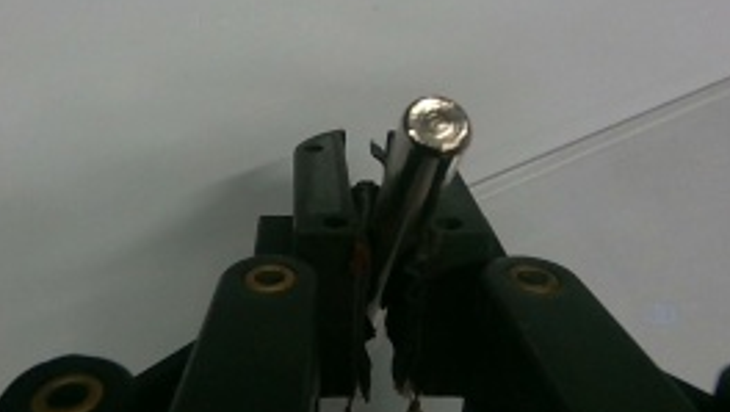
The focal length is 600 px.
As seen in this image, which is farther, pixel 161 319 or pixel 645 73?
pixel 645 73

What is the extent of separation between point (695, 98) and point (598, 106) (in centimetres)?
2.7

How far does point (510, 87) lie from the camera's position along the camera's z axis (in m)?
0.142

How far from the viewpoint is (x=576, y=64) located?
147mm

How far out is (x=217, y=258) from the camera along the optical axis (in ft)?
0.350

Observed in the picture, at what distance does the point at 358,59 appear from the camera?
0.139 meters

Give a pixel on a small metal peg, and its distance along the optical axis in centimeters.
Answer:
(432, 128), 7.2 centimeters

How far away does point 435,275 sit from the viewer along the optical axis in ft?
0.265

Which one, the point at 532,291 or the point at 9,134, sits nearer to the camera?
the point at 532,291

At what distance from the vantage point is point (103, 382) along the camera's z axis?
6.0cm

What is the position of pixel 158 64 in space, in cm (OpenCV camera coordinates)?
(-4.7, -3.2, 13.1)

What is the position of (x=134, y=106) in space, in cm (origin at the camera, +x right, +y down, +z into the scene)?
(-5.0, -2.2, 12.5)

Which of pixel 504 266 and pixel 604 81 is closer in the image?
pixel 504 266

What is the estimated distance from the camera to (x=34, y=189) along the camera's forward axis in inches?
4.52

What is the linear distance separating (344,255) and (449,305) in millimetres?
16

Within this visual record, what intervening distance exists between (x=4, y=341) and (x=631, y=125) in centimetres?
14.0

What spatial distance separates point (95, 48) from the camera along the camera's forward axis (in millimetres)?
130

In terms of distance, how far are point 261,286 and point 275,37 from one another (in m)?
0.082
